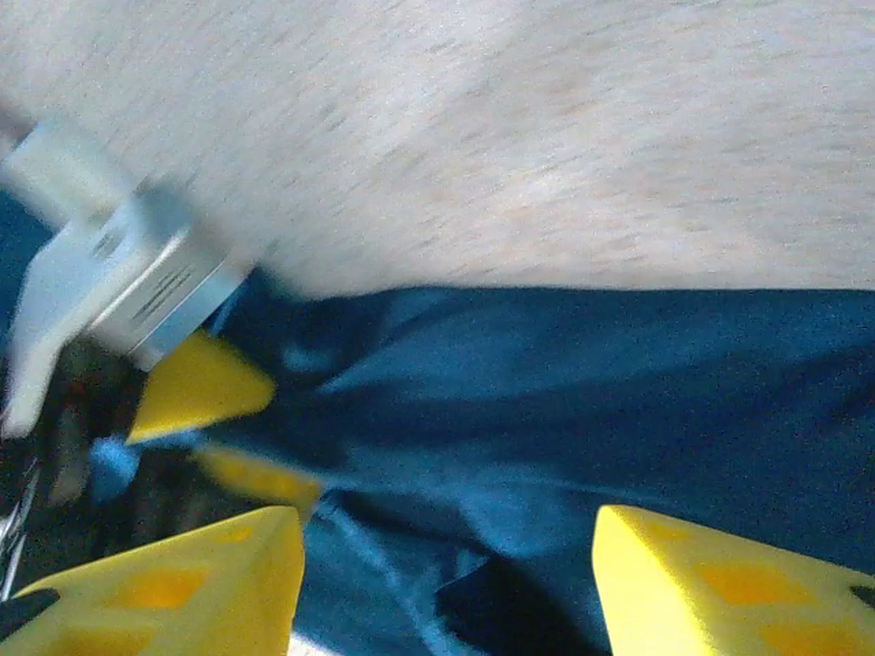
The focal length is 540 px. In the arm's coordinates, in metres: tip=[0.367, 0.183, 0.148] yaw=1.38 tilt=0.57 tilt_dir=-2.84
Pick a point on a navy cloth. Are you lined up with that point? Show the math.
Navy cloth: at (469, 422)
Going straight down, the gripper lands at: (535, 434)
Offset right in the picture: about -0.027 m
Offset up in the picture: about 0.003 m
Picture right, in the arm's axes = (cos(yaw), sin(yaw)) = (cos(1.38), sin(1.38)) = (0.190, 0.982)
Picture up, in the arm's axes = (-sin(yaw), cos(yaw)) = (-0.982, 0.190)
Move = offset right * picture right + offset up * picture up = -0.027 * (0.190, 0.982) + 0.003 * (-0.982, 0.190) = (-0.008, -0.026) m
Target = tip + move = (0.367, 0.183) + (-0.008, -0.026) = (0.359, 0.157) m
Distance to move = sqrt((-0.008)^2 + (-0.026)^2) = 0.027 m
Lined up (within 0.02 m)? 0.027 >= 0.02, so no
